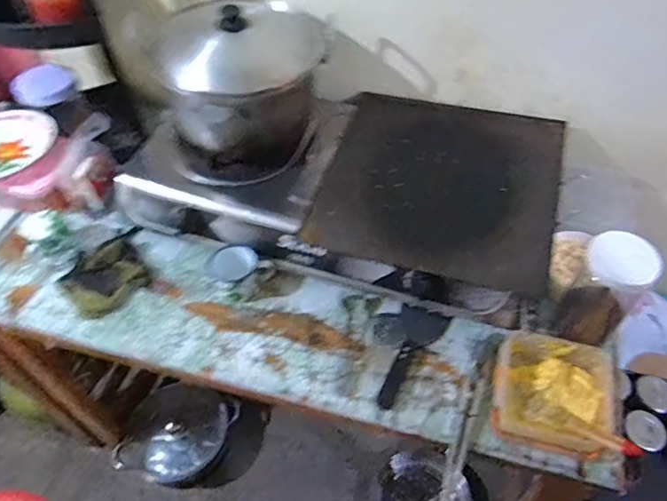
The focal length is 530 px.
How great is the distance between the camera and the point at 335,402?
0.793 m

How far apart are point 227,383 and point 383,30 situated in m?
0.664

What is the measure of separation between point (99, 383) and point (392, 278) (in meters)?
0.929

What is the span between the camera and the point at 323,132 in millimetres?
975

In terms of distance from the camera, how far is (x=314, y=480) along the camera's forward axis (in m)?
1.409

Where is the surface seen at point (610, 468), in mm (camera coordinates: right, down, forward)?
(383, 301, 716)

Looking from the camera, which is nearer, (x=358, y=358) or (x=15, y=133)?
(x=358, y=358)

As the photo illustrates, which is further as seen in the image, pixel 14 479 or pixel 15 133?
pixel 14 479

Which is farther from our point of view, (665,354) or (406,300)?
(665,354)

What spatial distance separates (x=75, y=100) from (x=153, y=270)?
450 mm

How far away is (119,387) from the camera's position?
4.625 feet

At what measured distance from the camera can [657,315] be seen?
1102mm

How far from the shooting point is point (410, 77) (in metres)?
1.004

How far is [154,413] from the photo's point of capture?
56.52 inches

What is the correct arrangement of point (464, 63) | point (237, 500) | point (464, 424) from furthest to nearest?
1. point (237, 500)
2. point (464, 63)
3. point (464, 424)

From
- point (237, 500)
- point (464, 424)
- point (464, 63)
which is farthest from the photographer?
point (237, 500)

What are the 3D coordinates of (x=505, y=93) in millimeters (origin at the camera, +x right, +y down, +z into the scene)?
(318, -290, 971)

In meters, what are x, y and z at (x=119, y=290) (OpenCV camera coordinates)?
(-0.360, 0.068, 0.924)

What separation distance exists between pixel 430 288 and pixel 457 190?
171 millimetres

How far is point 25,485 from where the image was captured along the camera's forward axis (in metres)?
1.518

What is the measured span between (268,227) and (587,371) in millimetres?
552

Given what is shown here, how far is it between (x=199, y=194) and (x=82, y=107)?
1.288 feet

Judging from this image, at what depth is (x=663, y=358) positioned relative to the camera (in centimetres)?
111.2
